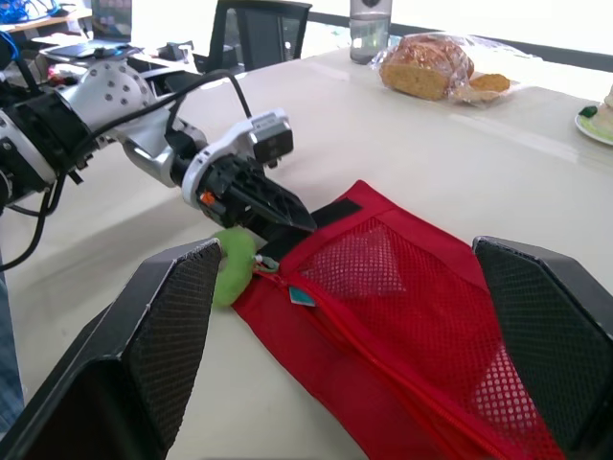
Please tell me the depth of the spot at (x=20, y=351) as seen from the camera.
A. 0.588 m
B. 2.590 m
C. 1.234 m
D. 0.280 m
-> D
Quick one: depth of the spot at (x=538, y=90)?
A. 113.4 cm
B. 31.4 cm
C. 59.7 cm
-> C
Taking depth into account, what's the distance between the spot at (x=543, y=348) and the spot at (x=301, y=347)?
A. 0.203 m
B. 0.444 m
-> A
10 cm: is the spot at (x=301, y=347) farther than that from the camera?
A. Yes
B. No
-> A
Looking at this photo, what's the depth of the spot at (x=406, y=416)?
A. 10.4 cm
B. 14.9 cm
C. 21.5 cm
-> C
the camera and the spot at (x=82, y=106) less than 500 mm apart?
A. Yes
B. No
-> A
